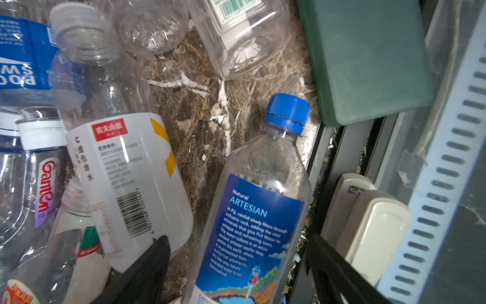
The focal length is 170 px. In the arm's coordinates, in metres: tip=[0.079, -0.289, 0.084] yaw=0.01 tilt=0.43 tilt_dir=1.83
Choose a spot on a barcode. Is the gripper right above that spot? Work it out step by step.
Barcode: pixel (130, 203)
Going straight down, the gripper lands at: (238, 236)
Gap right in the image: about -0.072 m
Gap up in the image: about 0.015 m
Image right, in the arm's axes = (cos(yaw), sin(yaw)) = (cos(0.01), sin(0.01)) = (1.000, 0.010)
Image up, in the arm's axes = (-sin(yaw), cos(yaw)) = (-0.010, 1.000)
Move = gap right * image right + gap up * image up = -0.072 * (1.000, 0.010) + 0.015 * (-0.010, 1.000) = (-0.072, 0.014) m
Target = tip + move = (0.079, -0.289) + (-0.072, 0.014) = (0.007, -0.275) m
Length of the move = sqrt((-0.072)^2 + 0.014^2) = 0.073 m
Lined up (within 0.02 m)? 0.073 >= 0.02, so no
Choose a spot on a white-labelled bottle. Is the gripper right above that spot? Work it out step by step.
White-labelled bottle: pixel (61, 272)
Going straight down, the gripper lands at: (238, 236)
Gap right in the image: about -0.153 m
Gap up in the image: about -0.050 m
Image right, in the arm's axes = (cos(yaw), sin(yaw)) = (cos(0.01), sin(0.01)) = (1.000, 0.010)
Image up, in the arm's axes = (-sin(yaw), cos(yaw)) = (-0.010, 1.000)
Move = gap right * image right + gap up * image up = -0.153 * (1.000, 0.010) + (-0.050) * (-0.010, 1.000) = (-0.152, -0.052) m
Target = tip + move = (0.079, -0.289) + (-0.152, -0.052) = (-0.073, -0.341) m
Length of the move = sqrt((-0.152)^2 + (-0.052)^2) = 0.161 m
Lined up (within 0.02 m)? 0.161 >= 0.02, so no
